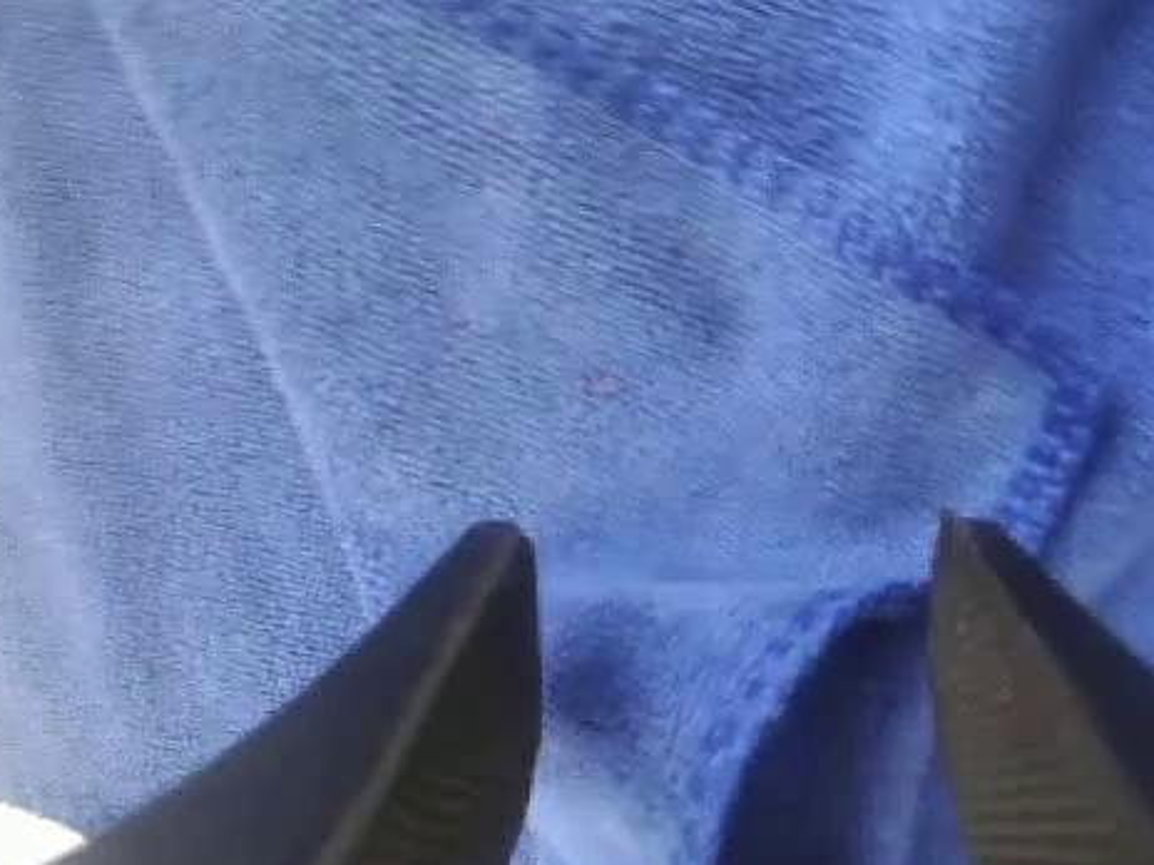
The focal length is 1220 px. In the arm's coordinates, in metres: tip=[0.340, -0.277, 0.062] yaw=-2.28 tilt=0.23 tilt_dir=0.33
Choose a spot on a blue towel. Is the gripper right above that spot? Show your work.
Blue towel: at (687, 157)
Where the gripper would land: (765, 516)
Error right in the picture: about -0.009 m
Error up in the picture: about 0.041 m
Picture right, in the arm's axes = (cos(yaw), sin(yaw)) = (cos(-2.28), sin(-2.28)) = (-0.651, -0.759)
Picture up, in the arm's axes = (-sin(yaw), cos(yaw)) = (0.759, -0.651)
Move = error right * picture right + error up * picture up = -0.009 * (-0.651, -0.759) + 0.041 * (0.759, -0.651) = (0.037, -0.020) m
New position = tip + move = (0.340, -0.277) + (0.037, -0.020) = (0.377, -0.297) m
Length of the move = sqrt(0.037^2 + (-0.020)^2) = 0.042 m
Lined up (within 0.02 m)? 0.042 >= 0.02, so no
